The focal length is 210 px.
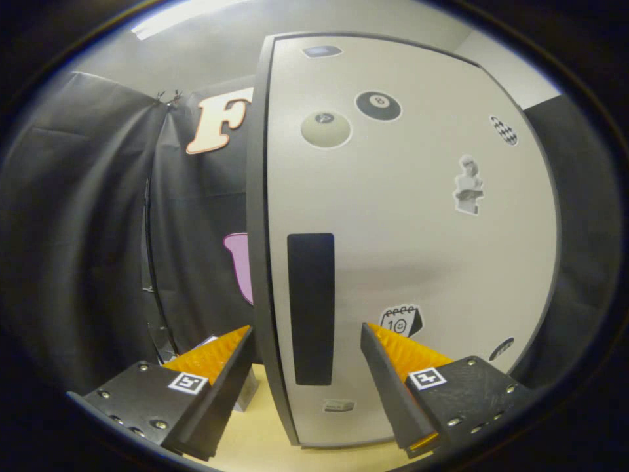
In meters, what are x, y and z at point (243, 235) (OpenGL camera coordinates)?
(-0.208, 0.004, -0.607)

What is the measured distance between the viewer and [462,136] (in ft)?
0.475

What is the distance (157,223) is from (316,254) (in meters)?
0.720

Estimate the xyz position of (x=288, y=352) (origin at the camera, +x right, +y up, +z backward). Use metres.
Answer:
(-0.022, -0.116, -0.161)

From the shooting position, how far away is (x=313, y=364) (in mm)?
153

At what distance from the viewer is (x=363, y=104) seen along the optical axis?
15.3cm

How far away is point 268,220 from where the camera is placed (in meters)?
0.162

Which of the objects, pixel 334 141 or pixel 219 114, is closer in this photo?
pixel 334 141

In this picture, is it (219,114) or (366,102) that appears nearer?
(366,102)

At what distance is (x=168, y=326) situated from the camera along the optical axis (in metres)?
0.600

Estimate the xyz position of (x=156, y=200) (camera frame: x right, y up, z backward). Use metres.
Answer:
(-0.564, 0.152, -0.609)

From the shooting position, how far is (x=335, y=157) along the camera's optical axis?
15.6 centimetres

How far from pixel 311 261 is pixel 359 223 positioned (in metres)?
0.047

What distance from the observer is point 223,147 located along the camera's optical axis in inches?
24.07

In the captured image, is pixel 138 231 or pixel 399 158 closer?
pixel 399 158

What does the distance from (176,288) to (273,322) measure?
63.8cm

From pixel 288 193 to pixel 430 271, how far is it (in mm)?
132

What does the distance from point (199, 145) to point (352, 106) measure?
68.2 centimetres

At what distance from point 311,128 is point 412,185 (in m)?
0.097

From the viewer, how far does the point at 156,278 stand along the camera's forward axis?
1.972 ft

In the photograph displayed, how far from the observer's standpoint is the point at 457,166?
14.6 cm
